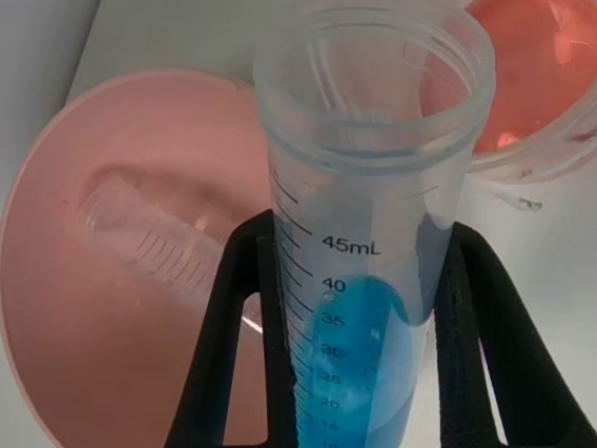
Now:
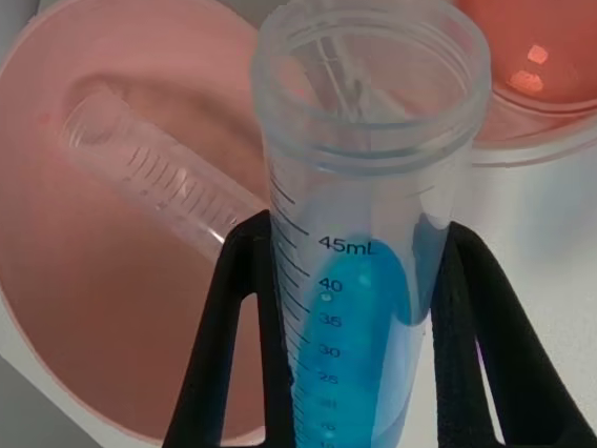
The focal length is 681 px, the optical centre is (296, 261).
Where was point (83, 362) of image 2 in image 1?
[90, 432]
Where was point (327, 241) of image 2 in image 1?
moved
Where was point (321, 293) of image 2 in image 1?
moved
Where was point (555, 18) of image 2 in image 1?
[513, 102]
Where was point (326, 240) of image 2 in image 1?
moved
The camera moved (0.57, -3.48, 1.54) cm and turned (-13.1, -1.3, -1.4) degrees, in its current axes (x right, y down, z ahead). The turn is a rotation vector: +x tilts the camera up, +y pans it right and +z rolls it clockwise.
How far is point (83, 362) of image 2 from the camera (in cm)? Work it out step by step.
Match in image 1: (90, 432)
Lens distortion: small
Without the rotation = (90, 432) rotated by (13.1, 1.3, 1.4) degrees = (110, 268)
Shift in y = 268 − 362 = -94 px
Pixels from centre = 268 − 261 = 7 px
Depth = (focal length × move down − pixels from centre × move ahead) / shift = (681 × (-3.48) − 7 × 1.54) / (-94) = (-2369.88 − 10.78) / (-94) = -2380.66 / (-94) = 25.3 cm
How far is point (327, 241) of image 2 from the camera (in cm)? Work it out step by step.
Match in image 1: it moved, so can't triangulate
Depth ≈ 10.4 cm
